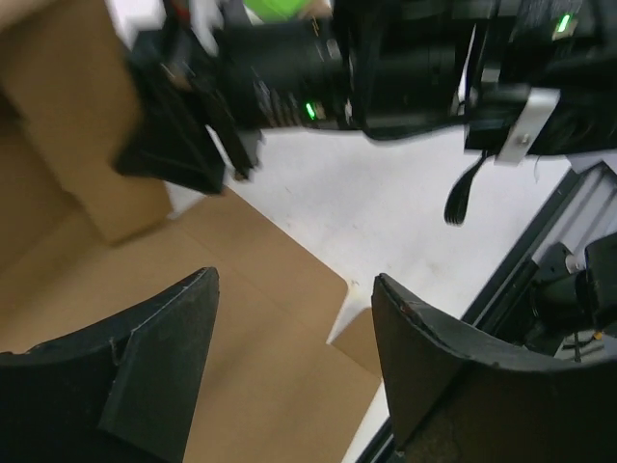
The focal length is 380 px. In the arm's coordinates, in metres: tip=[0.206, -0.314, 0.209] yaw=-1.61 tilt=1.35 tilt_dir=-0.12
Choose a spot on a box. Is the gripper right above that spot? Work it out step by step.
Box: pixel (91, 246)
Where the gripper would land: (227, 350)
Offset right in the image ≈ -0.119 m
Offset up in the image ≈ 0.074 m
Image right, in the arm's axes = (cos(yaw), sin(yaw)) = (cos(-1.61), sin(-1.61)) = (-0.039, -0.999)
Image up, in the arm's axes = (-sin(yaw), cos(yaw)) = (0.999, -0.039)
Move = offset right × image right + offset up × image up = -0.119 × (-0.039, -0.999) + 0.074 × (0.999, -0.039) = (0.079, 0.116) m
Goal = tip + move = (0.206, -0.314) + (0.079, 0.116) = (0.285, -0.198) m
Distance to move = √(0.079² + 0.116²) = 0.140 m
Lined up (within 0.02 m)? 0.140 ≥ 0.02, so no
